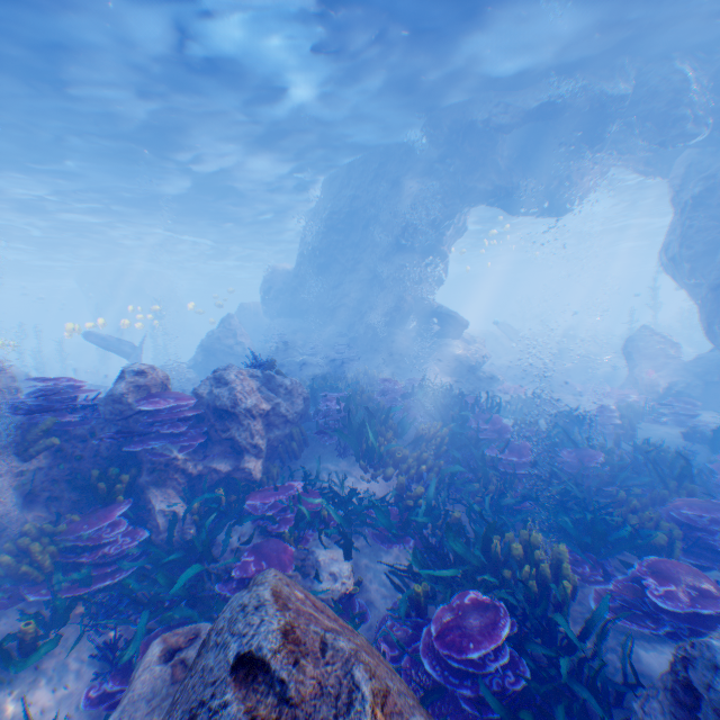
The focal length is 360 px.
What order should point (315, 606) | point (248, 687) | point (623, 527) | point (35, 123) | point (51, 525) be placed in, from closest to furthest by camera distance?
1. point (248, 687)
2. point (315, 606)
3. point (51, 525)
4. point (623, 527)
5. point (35, 123)

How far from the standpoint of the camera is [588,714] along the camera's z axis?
3.82 meters

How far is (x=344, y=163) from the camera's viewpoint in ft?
62.8

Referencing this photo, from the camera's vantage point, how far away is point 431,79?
12.8m

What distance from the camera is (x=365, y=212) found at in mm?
19312

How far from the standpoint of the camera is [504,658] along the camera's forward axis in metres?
3.82

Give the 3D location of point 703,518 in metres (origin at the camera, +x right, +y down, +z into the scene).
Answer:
(6.22, 2.86, 6.51)

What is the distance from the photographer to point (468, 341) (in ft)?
65.2

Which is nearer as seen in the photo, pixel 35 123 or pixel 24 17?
pixel 24 17

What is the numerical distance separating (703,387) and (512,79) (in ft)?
49.2

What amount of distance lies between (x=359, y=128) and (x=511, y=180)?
7.20 meters

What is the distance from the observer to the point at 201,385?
7211 millimetres

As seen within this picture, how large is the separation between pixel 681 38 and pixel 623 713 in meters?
17.6

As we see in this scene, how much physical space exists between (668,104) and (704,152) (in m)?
3.67

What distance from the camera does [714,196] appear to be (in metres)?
13.1

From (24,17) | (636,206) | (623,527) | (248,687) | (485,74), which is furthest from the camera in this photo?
(636,206)

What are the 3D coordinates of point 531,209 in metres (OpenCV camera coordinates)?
(8.85, -7.74, 18.56)

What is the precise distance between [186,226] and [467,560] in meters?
31.4

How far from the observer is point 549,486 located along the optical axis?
7.36 metres

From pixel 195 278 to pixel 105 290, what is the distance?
14.7 meters

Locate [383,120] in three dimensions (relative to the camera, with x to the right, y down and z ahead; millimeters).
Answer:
(980, -10163, 15305)

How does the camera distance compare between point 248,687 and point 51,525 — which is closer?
point 248,687

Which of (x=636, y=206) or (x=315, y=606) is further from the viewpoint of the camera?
(x=636, y=206)
